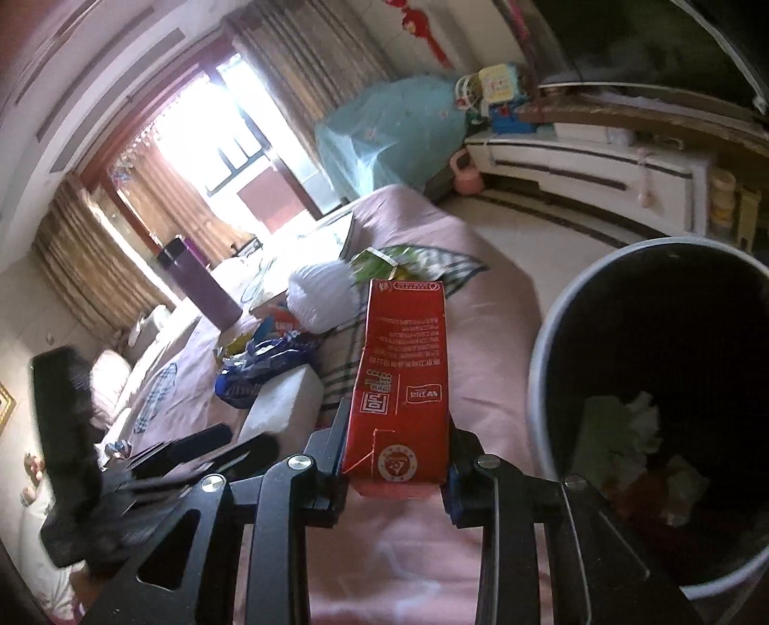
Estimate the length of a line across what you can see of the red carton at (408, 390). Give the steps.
Real size ~ 3.1 cm
Endpoints: (354, 386), (448, 393)
Apparent size = sqrt((448 - 354)**2 + (393 - 386)**2) = 94 px
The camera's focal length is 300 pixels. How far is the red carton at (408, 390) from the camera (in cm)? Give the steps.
Distance from the camera = focal length * real size / apparent size = 300 * 3.1 / 94 = 9.9 cm
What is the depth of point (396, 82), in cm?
139.4
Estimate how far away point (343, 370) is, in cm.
24.6
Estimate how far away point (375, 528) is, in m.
0.139
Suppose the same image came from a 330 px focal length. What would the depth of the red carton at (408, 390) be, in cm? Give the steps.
Distance from the camera = focal length * real size / apparent size = 330 * 3.1 / 94 = 10.9 cm
